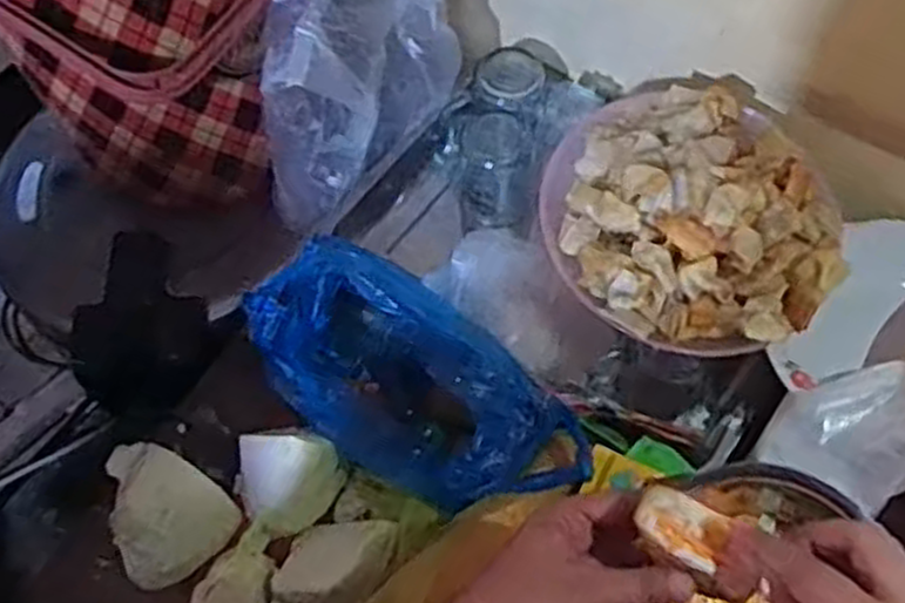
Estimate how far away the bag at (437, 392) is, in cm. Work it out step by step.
Endpoints: (301, 250), (573, 489)
True size ~ 27.6 cm
Apparent size = sqrt((573 - 301)**2 + (489 - 250)**2) = 362 px
Focal length ~ 920 px
Depth = focal length * true size / apparent size = 920 * 27.6 / 362 = 70.1 cm
